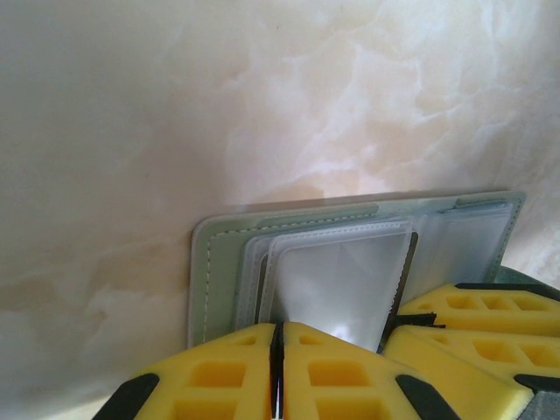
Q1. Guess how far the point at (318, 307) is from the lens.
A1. 10.4 cm

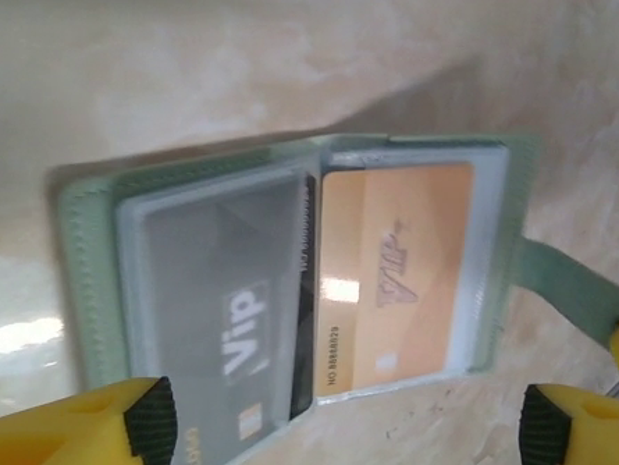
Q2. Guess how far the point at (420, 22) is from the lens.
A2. 18.3 cm

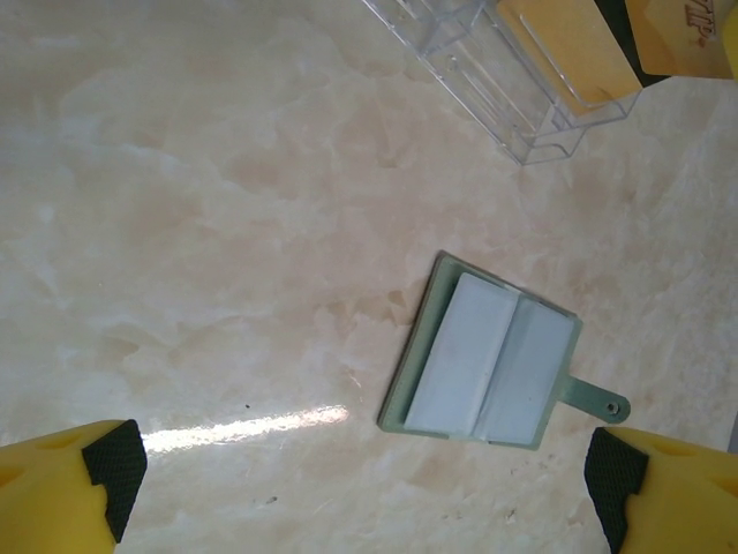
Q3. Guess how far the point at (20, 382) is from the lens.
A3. 16.0 cm

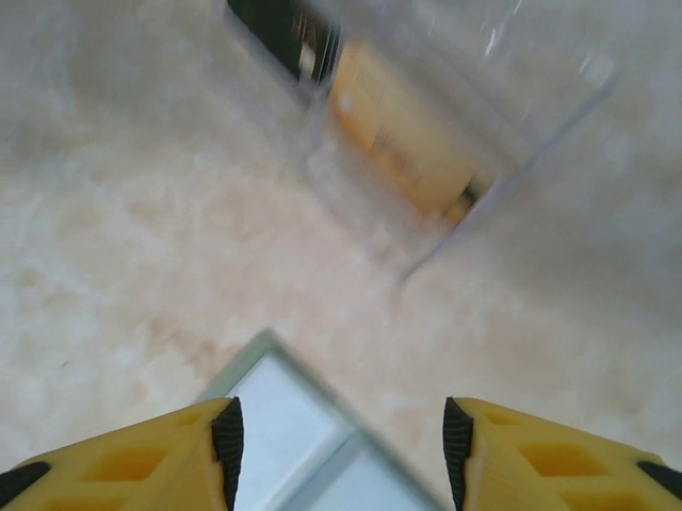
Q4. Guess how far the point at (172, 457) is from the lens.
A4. 6.6 cm

